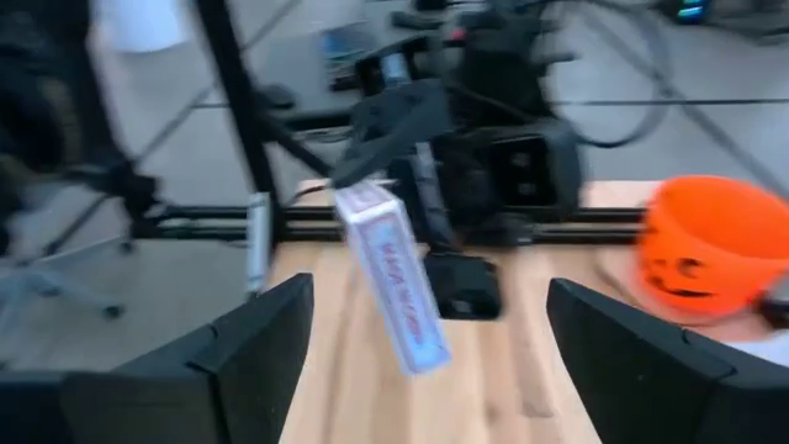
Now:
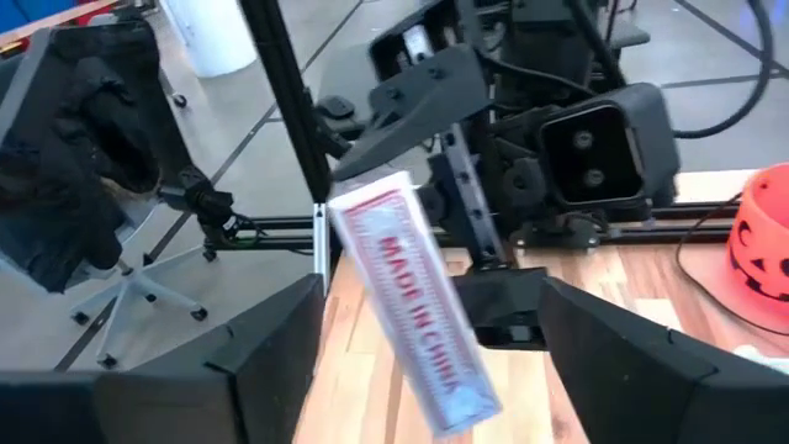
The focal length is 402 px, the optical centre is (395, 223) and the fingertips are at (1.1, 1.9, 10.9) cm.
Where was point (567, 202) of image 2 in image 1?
[504, 205]
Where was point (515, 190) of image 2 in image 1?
[465, 194]
